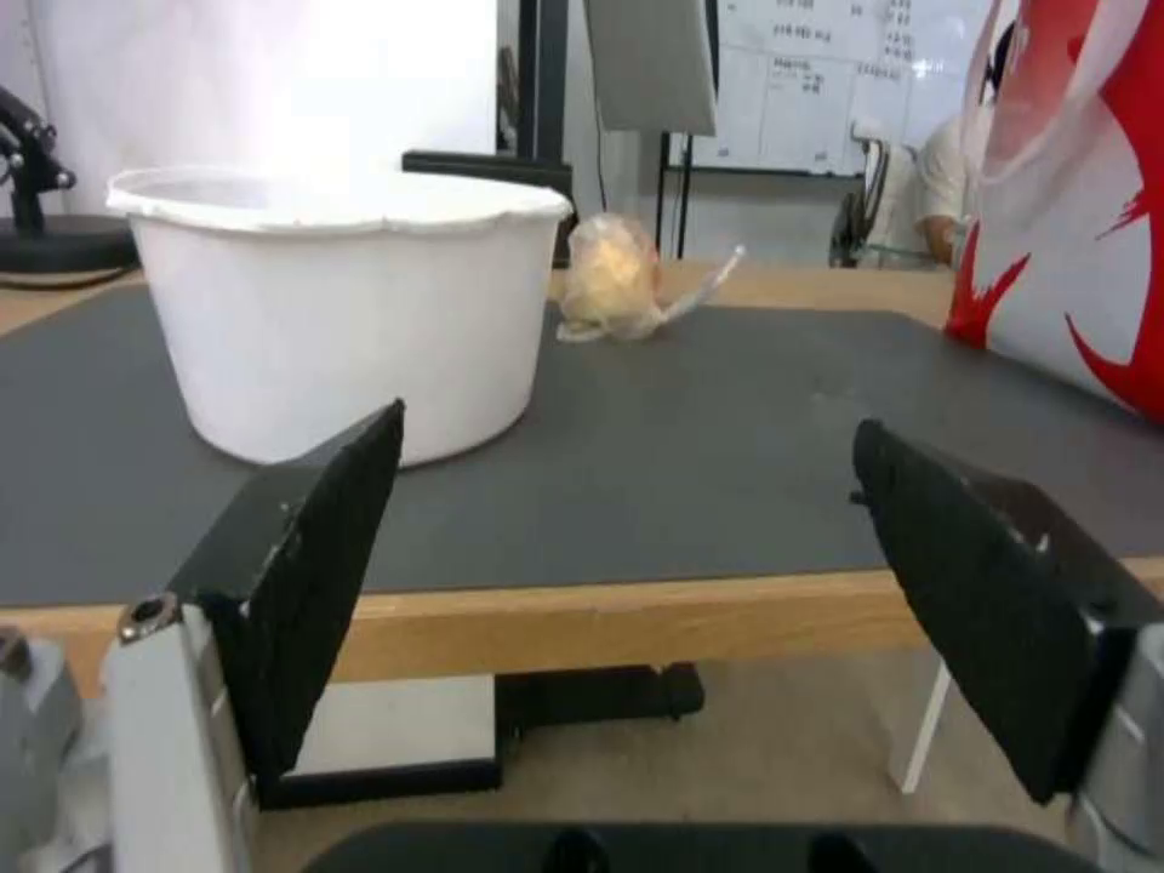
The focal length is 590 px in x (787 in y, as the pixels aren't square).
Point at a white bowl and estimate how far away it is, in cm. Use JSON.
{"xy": [340, 309], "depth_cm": 24.8}
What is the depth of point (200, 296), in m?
0.25
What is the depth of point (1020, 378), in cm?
47.2
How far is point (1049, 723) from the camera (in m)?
0.08
